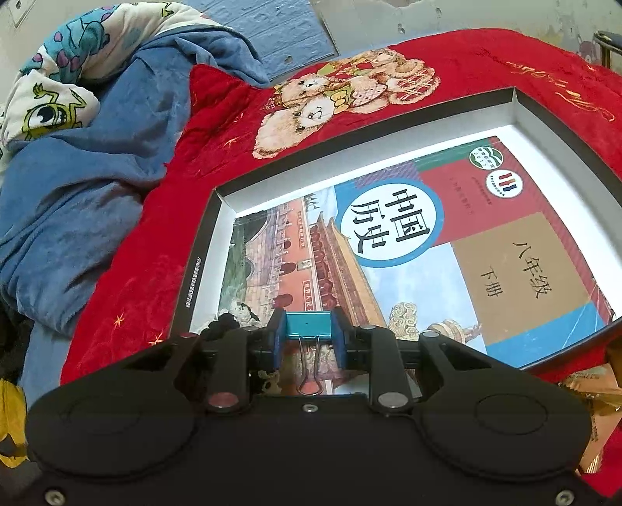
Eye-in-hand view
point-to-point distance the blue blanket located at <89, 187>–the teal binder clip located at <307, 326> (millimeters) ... 429
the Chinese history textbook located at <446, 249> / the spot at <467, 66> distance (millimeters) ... 339
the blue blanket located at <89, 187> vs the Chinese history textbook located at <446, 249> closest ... Chinese history textbook
